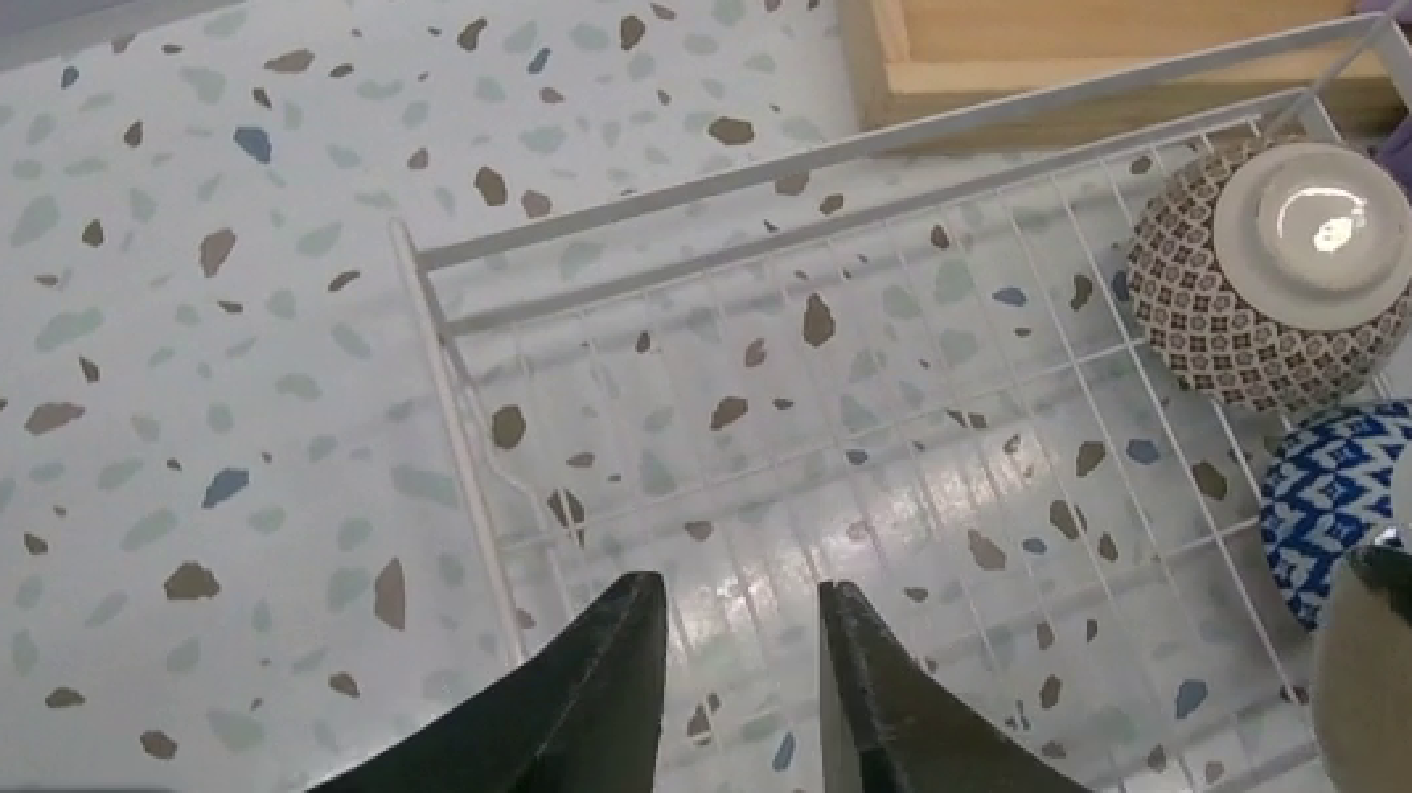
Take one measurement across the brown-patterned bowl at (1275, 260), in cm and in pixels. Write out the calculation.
True span ~ 10.2 cm
Opposite edges: (1278, 141), (1278, 408)
Apparent span = 408 - 141 = 267 px
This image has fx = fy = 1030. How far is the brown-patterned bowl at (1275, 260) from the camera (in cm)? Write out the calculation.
Distance = focal length * true span / apparent span = 1030 * 10.2 / 267 = 39.3 cm
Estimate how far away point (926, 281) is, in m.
0.472
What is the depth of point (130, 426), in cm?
40.3
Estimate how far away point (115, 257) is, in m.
0.422
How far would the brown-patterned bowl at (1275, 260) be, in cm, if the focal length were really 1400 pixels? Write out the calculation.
Distance = focal length * true span / apparent span = 1400 * 10.2 / 267 = 53.5 cm
